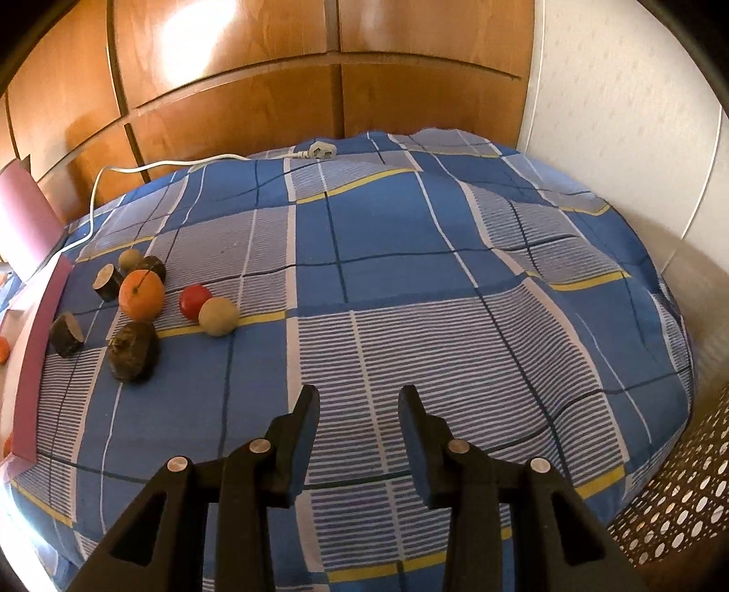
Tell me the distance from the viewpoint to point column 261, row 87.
Roughly 32.3 centimetres.
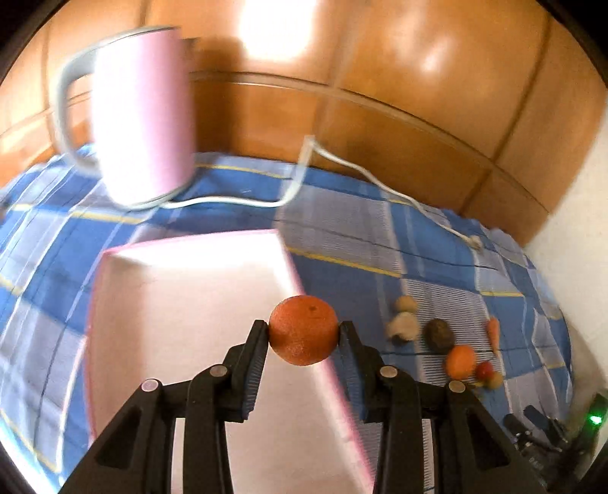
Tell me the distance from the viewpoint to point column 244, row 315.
Roughly 20.2 centimetres.
